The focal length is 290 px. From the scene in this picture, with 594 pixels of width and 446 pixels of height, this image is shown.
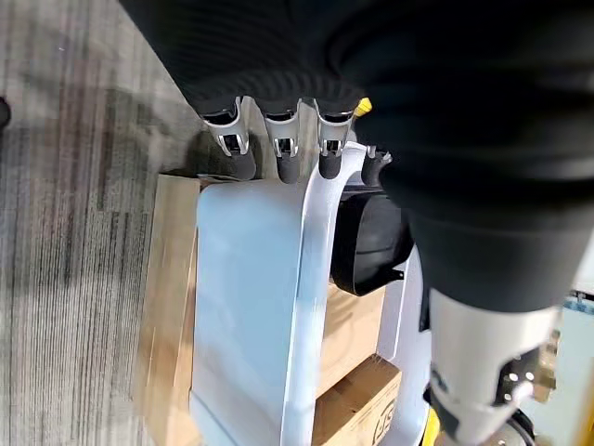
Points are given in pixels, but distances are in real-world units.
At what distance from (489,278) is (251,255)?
31.0cm

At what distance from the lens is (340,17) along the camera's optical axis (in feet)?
0.173

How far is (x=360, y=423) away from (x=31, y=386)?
55.2 centimetres

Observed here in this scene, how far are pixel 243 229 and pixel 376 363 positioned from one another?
328 mm

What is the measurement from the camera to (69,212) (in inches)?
19.20

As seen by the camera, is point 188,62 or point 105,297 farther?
point 105,297

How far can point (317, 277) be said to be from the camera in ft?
0.784

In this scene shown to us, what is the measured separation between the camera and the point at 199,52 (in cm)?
6.9

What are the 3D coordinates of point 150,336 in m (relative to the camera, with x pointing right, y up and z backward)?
(-0.294, -0.187, -0.562)

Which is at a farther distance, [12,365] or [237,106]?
[12,365]

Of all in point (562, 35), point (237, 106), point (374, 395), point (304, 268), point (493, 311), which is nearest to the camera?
point (562, 35)

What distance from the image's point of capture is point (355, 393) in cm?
43.4

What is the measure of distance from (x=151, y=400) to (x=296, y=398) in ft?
1.412

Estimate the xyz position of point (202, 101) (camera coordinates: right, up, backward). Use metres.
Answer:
(-0.032, 0.044, -0.092)

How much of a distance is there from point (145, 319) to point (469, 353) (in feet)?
2.095

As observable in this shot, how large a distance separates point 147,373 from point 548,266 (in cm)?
66.9

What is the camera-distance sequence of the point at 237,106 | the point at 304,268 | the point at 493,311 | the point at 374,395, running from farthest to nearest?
1. the point at 374,395
2. the point at 304,268
3. the point at 237,106
4. the point at 493,311

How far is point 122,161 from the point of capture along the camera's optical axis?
0.525 metres

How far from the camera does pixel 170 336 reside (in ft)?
1.651

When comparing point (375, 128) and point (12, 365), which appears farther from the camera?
point (12, 365)

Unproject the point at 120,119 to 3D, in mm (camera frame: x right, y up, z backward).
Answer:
(-321, 211, -512)

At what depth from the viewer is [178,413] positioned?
19.51 inches

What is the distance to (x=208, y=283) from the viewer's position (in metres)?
0.436
